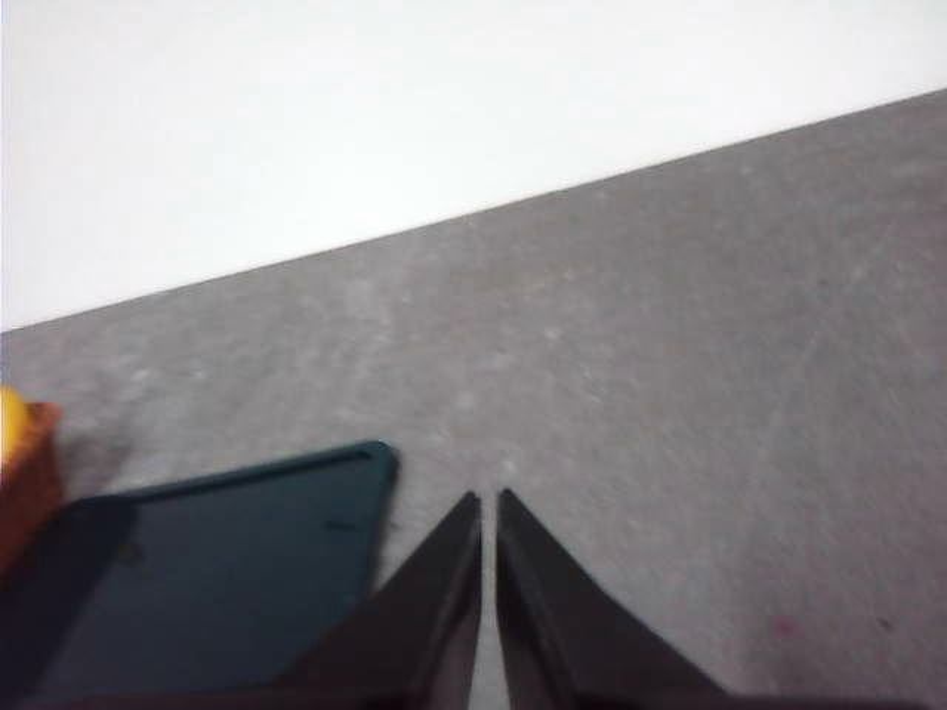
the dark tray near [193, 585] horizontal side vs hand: left
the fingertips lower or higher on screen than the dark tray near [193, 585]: higher
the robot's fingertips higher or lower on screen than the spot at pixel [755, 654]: higher
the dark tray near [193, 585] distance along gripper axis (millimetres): 208
